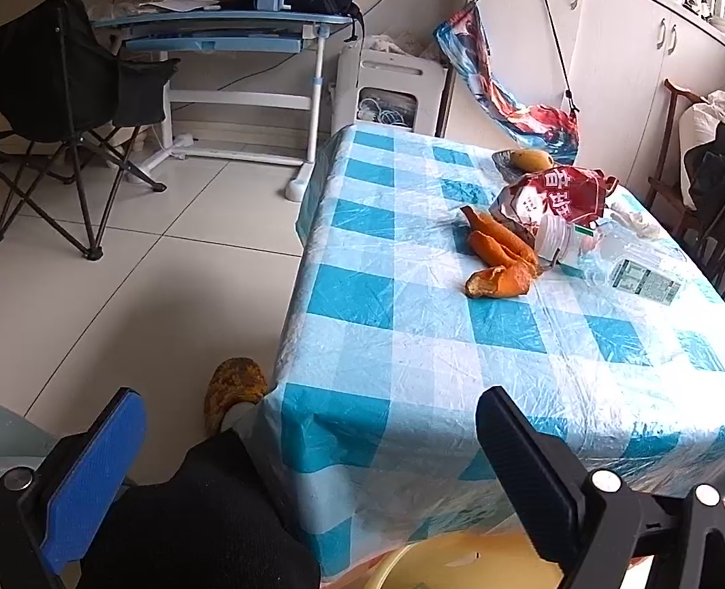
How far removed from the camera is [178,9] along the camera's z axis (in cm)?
93.0

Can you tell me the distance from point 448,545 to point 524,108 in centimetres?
130.1

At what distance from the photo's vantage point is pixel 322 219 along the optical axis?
1.177 ft

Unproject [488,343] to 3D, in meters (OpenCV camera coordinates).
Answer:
(0.083, 0.032, 0.267)

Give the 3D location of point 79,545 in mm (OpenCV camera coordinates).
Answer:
(-55, 52, 59)

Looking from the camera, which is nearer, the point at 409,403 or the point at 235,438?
the point at 409,403

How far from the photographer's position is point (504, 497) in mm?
255

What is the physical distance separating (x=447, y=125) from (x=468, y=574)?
1303 mm

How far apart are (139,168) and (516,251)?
1364mm

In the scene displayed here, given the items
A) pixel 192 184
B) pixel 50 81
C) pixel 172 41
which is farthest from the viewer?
pixel 192 184

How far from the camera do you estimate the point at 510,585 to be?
39.1 cm

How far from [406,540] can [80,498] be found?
0.30 meters

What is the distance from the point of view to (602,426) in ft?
0.72

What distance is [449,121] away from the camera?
1.32 meters

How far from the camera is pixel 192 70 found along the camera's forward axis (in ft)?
4.58

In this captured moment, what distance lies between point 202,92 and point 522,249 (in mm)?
1425

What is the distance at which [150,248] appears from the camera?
39.11 inches

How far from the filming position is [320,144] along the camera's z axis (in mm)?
1504

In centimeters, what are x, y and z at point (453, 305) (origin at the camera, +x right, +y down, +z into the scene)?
(6.5, 0.8, 29.4)

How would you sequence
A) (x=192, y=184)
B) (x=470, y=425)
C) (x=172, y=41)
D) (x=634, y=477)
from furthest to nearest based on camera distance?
(x=192, y=184) → (x=172, y=41) → (x=634, y=477) → (x=470, y=425)

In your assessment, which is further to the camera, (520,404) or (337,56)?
(337,56)

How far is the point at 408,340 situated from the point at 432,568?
331 millimetres

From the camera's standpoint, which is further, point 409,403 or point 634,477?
point 634,477
